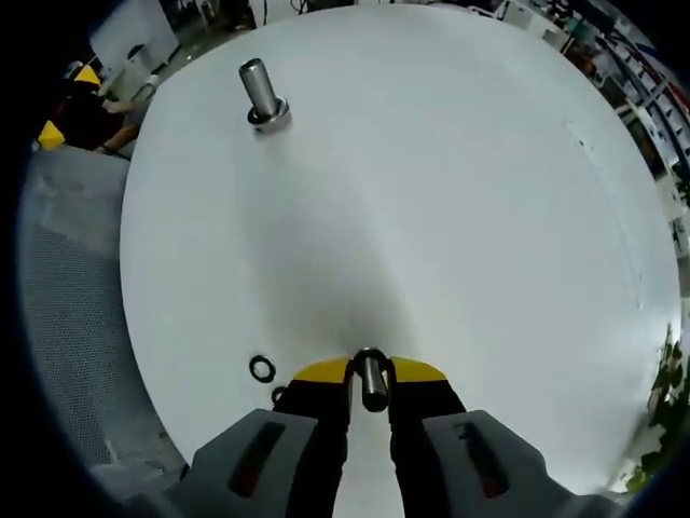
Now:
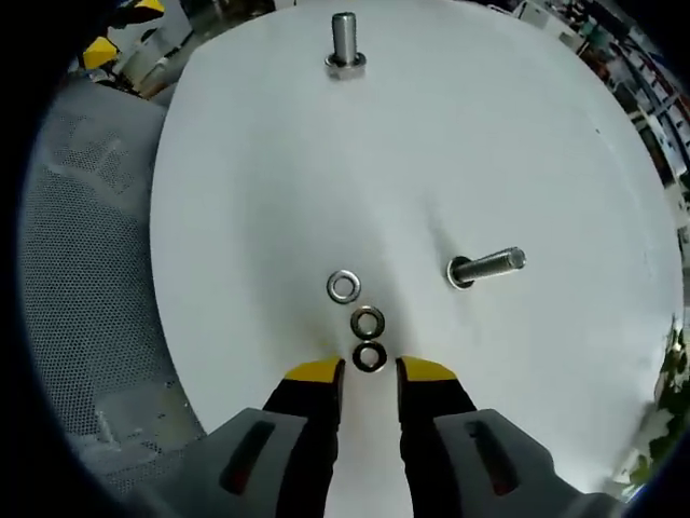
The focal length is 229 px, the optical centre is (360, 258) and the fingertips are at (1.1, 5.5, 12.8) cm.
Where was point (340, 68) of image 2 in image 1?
[262, 123]
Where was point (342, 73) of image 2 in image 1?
[265, 128]
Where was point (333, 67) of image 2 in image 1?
[256, 123]
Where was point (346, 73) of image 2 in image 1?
[270, 127]
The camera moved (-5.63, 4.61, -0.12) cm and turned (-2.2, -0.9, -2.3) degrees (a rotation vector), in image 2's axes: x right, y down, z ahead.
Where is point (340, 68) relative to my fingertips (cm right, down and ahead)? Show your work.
In image 1: (262, 123)
Lens distortion: too large to triangulate
Depth by eye: about 14.6 cm
Right of the camera: about -1.7 cm
Down from the camera: about -16.4 cm
Offset = (right, down, depth) - fingertips = (-1.7, -16.4, 14.6) - (1.1, 5.5, 12.8) = (-2.8, -21.9, 1.8) cm
Would closing now pinch that exact spot? no
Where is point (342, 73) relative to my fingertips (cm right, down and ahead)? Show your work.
In image 1: (265, 128)
Lens distortion: too large to triangulate
Depth by eye: about 15.3 cm
Right of the camera: about -1.6 cm
Down from the camera: about -16.3 cm
Offset = (right, down, depth) - fingertips = (-1.6, -16.3, 15.3) - (1.1, 5.5, 12.8) = (-2.7, -21.8, 2.5) cm
Would closing now pinch that exact spot? no
